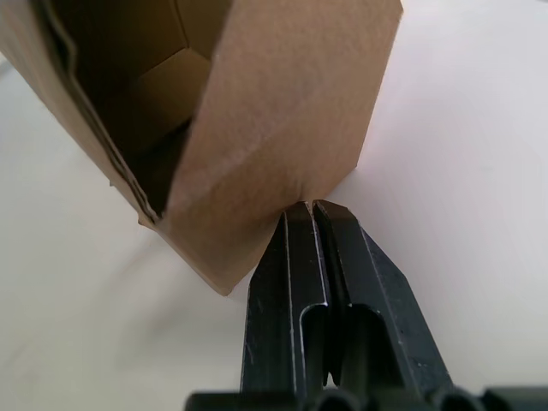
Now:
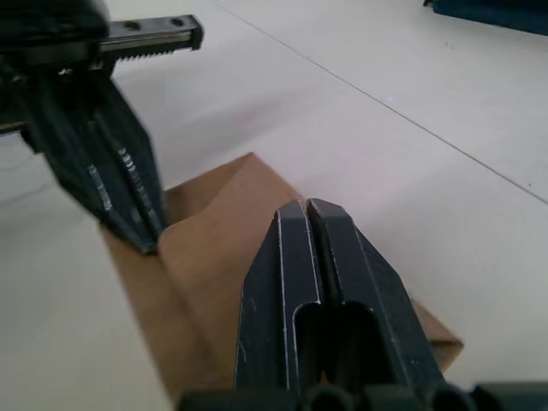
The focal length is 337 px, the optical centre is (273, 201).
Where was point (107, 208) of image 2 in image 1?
moved
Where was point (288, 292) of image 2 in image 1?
on the gripper
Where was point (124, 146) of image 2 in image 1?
moved
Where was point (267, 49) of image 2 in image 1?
out of view
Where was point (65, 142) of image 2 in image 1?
out of view
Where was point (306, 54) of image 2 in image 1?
out of view
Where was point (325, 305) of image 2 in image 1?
on the gripper
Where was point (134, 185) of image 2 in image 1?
moved
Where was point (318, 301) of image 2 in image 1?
on the gripper
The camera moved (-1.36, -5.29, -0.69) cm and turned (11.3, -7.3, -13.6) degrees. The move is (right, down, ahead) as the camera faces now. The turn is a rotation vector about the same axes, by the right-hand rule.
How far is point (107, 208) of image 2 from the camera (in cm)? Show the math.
Same point in image 1: it moved, so can't triangulate
Depth ≈ 10.5 cm
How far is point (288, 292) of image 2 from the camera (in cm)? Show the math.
Same point in image 1: it moves with the camera, so can't triangulate
Depth ≈ 6.1 cm
